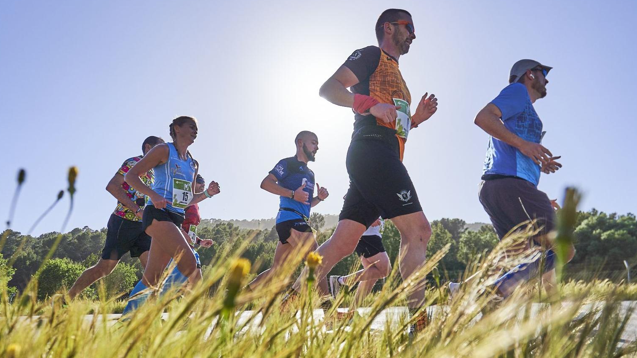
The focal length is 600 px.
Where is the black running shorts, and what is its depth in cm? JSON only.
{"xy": [377, 179], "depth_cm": 326.6}
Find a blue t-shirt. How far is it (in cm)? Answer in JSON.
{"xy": [521, 128], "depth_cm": 353.2}
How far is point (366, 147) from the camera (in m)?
3.365
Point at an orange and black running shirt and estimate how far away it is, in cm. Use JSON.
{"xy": [381, 89], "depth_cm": 347.2}
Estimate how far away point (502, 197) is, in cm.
336.0
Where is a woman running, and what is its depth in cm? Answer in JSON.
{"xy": [169, 200], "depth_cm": 415.8}
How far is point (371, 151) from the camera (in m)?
3.334
